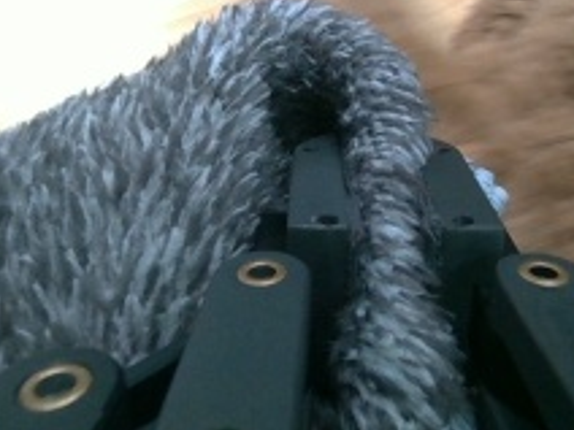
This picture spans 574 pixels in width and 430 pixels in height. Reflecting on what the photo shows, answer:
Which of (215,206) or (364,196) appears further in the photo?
(215,206)

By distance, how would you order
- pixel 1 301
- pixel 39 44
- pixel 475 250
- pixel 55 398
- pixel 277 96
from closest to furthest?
pixel 55 398 → pixel 475 250 → pixel 1 301 → pixel 277 96 → pixel 39 44

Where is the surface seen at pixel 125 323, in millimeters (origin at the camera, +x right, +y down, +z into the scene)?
(-28, 19, 105)

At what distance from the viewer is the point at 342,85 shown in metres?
0.119

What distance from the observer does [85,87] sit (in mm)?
274

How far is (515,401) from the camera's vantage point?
73mm

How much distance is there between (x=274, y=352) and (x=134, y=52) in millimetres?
256

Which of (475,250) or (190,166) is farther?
(190,166)

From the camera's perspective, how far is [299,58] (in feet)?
0.425

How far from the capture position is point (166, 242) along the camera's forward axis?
11.3 cm

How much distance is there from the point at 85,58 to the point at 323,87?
195mm

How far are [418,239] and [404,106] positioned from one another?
3.4 cm

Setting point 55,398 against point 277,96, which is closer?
point 55,398

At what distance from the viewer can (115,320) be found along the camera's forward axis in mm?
105

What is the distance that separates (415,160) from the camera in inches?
4.03

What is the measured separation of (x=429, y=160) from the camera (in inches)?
4.22

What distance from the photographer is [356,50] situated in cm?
12.3

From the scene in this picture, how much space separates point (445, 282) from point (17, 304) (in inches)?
2.90

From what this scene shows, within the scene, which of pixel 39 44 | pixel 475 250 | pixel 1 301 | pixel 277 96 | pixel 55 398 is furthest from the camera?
pixel 39 44

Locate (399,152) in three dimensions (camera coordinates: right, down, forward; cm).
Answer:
(2.0, -1.1, 10.2)

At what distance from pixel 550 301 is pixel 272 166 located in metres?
0.070

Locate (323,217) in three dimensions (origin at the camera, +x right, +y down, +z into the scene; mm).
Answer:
(6, 0, 88)

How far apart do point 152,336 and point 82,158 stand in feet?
0.146
